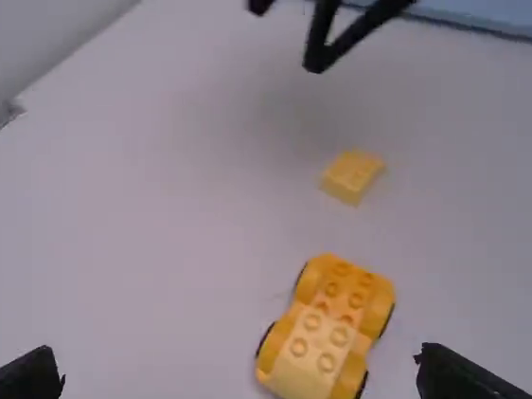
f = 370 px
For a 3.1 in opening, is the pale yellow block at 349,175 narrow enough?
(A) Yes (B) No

(A) Yes

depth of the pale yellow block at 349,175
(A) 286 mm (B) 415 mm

(A) 286 mm

